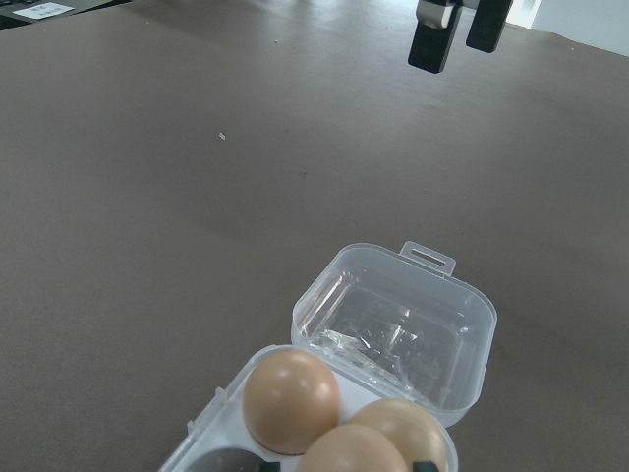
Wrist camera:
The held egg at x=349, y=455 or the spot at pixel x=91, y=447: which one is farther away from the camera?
the spot at pixel x=91, y=447
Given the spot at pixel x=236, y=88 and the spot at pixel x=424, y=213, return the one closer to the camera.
the spot at pixel x=424, y=213
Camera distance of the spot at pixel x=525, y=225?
around 391 millimetres
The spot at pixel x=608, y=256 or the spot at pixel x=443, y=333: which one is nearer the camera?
the spot at pixel x=443, y=333
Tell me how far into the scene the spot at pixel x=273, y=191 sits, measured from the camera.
around 377 millimetres
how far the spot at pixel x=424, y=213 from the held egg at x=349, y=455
around 264 millimetres
